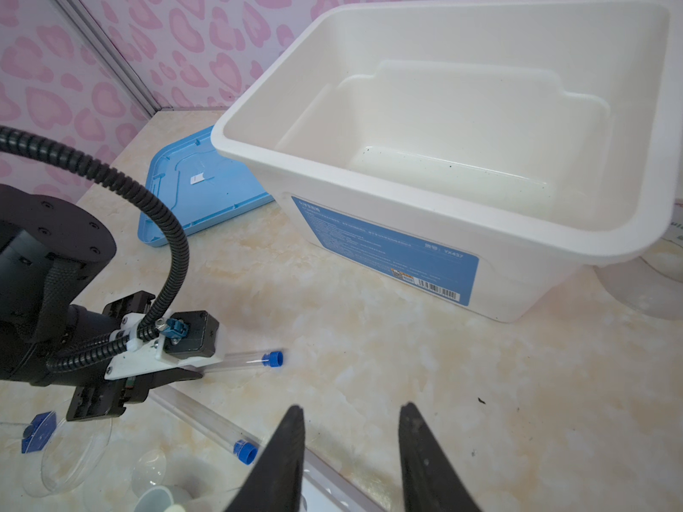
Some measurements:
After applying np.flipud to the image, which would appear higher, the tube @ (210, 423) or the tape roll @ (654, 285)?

the tube

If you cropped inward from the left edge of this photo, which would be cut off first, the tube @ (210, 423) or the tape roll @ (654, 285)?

the tube

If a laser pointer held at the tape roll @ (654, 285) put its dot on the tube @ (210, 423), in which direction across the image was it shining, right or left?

left

